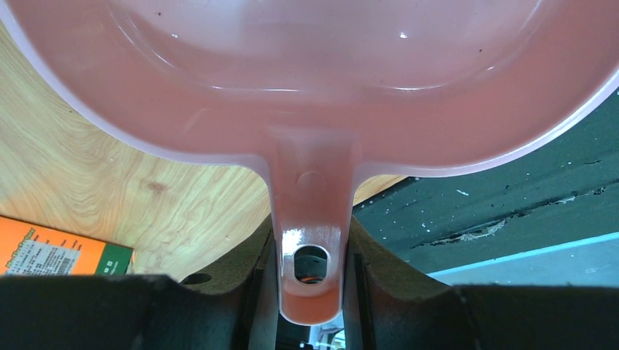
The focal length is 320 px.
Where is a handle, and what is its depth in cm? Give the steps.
Position in the image: (314, 158)
Edges: (274, 222), (348, 231)
Size in the image = √((348 − 274)² + (231 − 222)²) = 75 px
Physical size ≈ 2.5 cm
Distance from the camera = focal length × physical size ÷ size in the image = 320 × 2.5 ÷ 75 = 10.7 cm
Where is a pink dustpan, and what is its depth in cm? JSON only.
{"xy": [328, 92], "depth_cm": 11.8}
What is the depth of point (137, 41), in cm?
10.4
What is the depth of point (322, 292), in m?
0.12
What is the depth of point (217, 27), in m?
0.11
